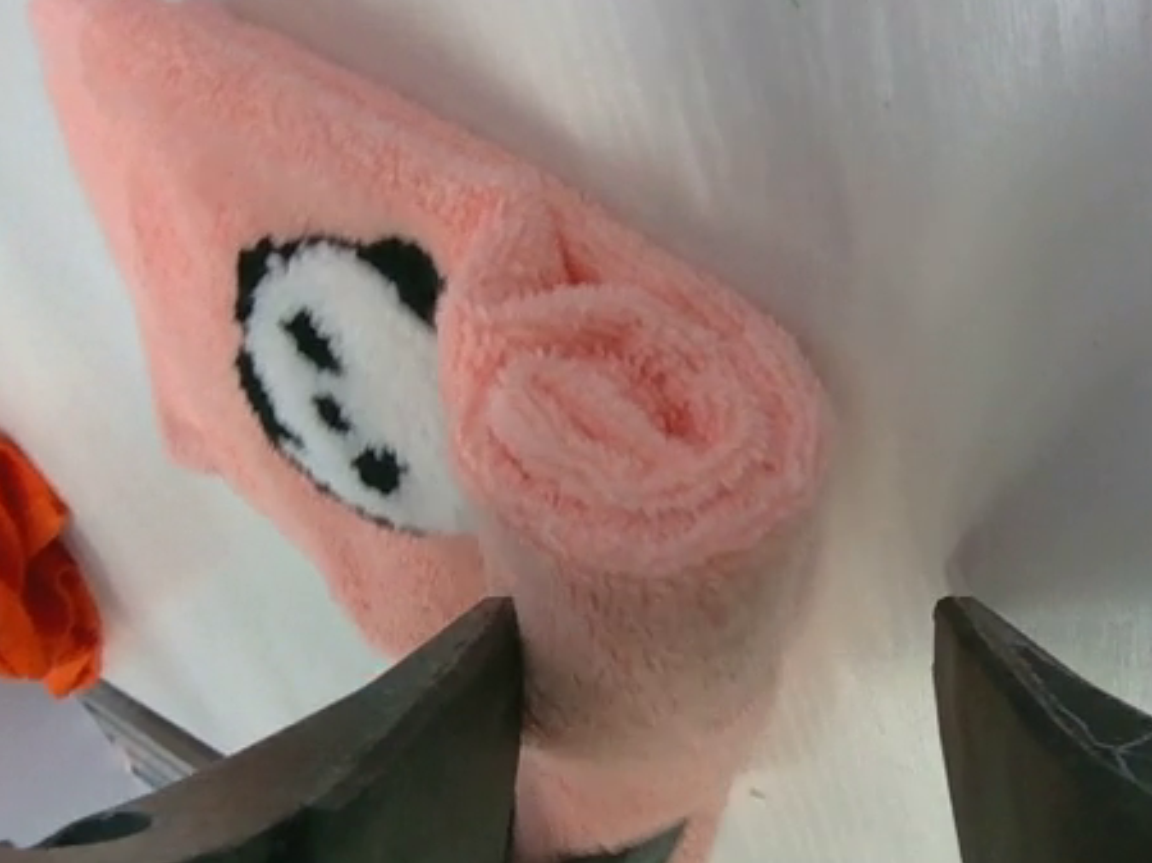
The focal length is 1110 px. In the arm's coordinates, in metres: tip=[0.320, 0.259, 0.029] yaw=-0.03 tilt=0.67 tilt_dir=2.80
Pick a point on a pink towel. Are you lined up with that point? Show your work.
Pink towel: pixel (500, 405)
Where the gripper would land if lowered straight down: (818, 530)
Offset right in the picture ≈ -0.024 m
Offset up in the picture ≈ 0.032 m
Picture right, in the arm's axes = (cos(yaw), sin(yaw)) = (cos(-0.03), sin(-0.03)) = (1.000, -0.030)
Picture up, in the arm's axes = (-sin(yaw), cos(yaw)) = (0.030, 1.000)
Move = offset right × picture right + offset up × picture up = -0.024 × (1.000, -0.030) + 0.032 × (0.030, 1.000) = (-0.023, 0.033) m
Goal = tip + move = (0.320, 0.259) + (-0.023, 0.033) = (0.297, 0.292) m
Length of the move = √((-0.023)² + 0.033²) = 0.040 m
Lined up (within 0.02 m)? 0.040 ≥ 0.02, so no
